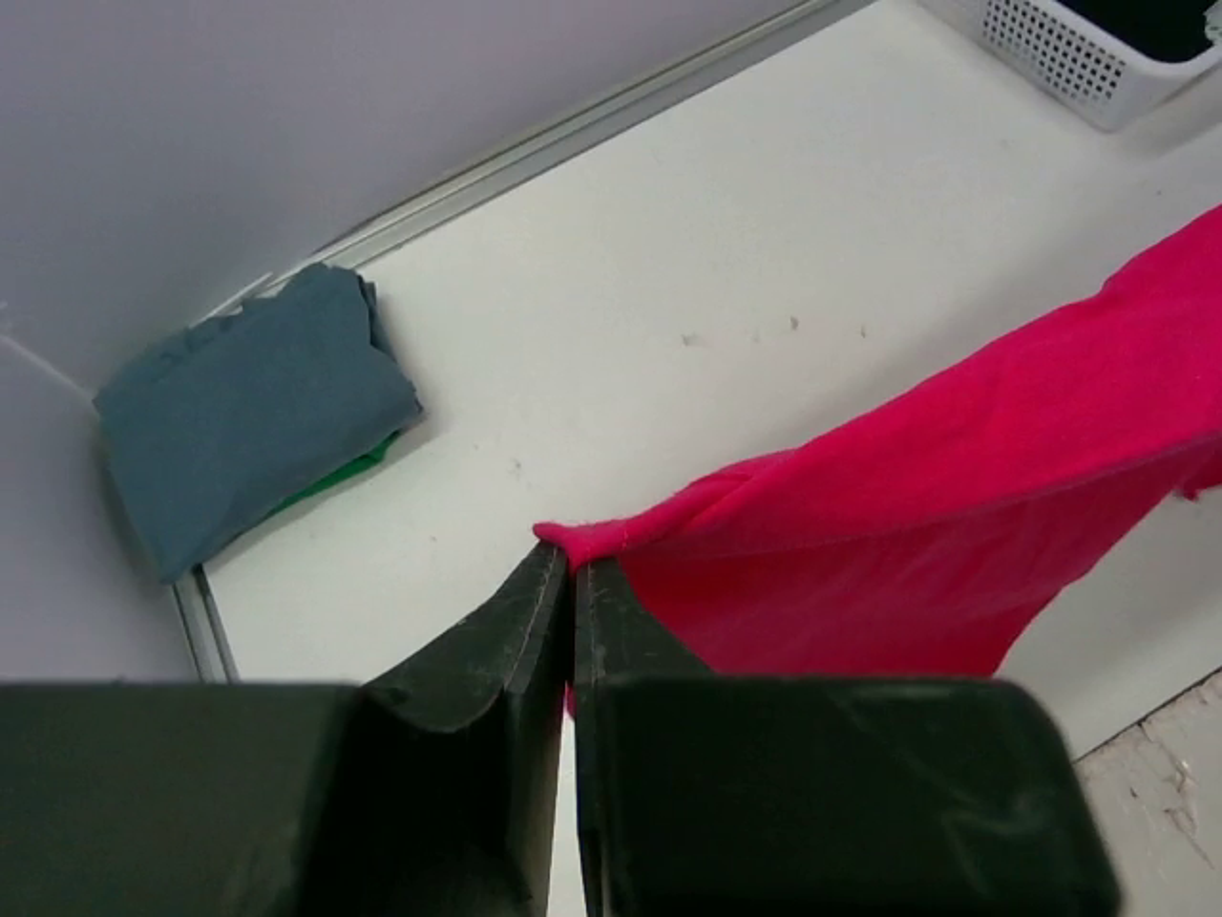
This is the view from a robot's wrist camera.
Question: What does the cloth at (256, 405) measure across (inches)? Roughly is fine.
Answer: 11in

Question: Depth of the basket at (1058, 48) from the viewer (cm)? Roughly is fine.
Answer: 68cm

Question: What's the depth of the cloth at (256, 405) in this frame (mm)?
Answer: 638mm

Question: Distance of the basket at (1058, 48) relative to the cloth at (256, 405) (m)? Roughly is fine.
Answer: 0.79m

